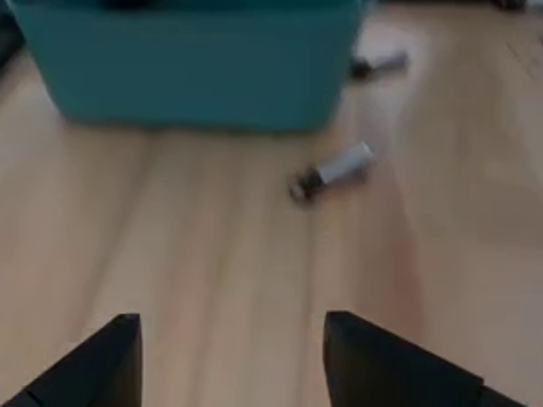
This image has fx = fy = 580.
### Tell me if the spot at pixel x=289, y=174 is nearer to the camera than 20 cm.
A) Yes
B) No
B

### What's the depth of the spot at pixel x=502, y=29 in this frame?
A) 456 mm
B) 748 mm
A

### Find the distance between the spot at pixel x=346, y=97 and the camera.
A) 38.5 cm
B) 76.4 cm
A

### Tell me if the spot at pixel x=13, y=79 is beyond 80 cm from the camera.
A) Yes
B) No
B

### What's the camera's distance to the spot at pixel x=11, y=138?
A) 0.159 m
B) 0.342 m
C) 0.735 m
B

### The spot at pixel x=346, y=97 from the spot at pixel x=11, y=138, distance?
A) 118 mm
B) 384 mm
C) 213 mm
C

